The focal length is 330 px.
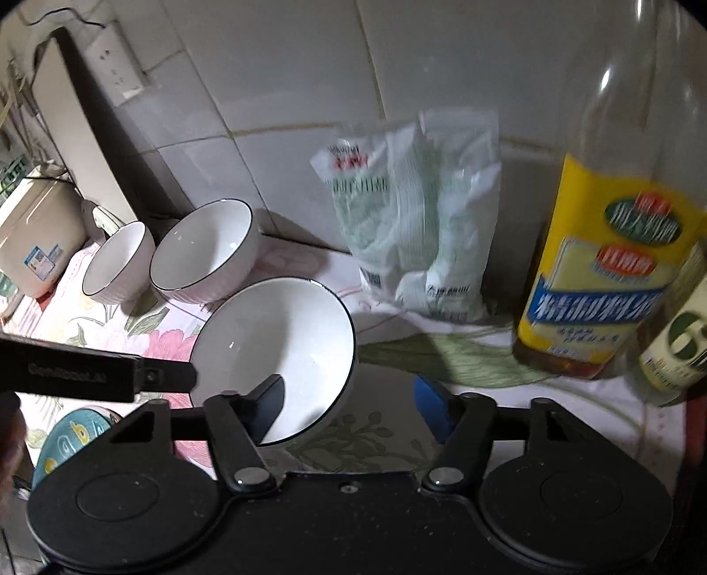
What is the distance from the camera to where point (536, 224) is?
175mm

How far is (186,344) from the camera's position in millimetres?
296

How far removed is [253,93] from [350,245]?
13.9cm

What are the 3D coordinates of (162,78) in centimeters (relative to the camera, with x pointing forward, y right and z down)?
(21.1, -16.9, -20.8)

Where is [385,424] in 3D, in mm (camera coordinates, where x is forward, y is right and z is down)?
(212, 25, 79)

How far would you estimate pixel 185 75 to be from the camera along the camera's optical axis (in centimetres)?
20.2

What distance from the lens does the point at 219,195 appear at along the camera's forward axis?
342 mm

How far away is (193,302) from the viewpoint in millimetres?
280

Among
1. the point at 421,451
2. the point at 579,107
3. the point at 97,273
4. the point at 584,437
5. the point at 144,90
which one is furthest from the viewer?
the point at 97,273

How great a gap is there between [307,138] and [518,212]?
0.16 m

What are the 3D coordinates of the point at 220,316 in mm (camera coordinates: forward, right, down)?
(219, -90, 6)

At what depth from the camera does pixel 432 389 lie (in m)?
0.11

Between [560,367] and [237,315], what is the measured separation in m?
0.23

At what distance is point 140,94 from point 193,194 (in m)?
0.15

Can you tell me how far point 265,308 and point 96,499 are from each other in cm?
19.1

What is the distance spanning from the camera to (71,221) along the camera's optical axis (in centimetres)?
48.6

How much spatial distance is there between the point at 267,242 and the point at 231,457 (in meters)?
0.31

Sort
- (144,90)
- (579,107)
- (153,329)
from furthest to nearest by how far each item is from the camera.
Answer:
(153,329), (144,90), (579,107)

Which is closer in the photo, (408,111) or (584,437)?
(584,437)

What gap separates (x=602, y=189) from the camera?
87mm

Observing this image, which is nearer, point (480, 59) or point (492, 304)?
point (480, 59)

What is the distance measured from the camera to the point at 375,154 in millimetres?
175

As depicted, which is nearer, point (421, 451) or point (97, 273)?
point (421, 451)
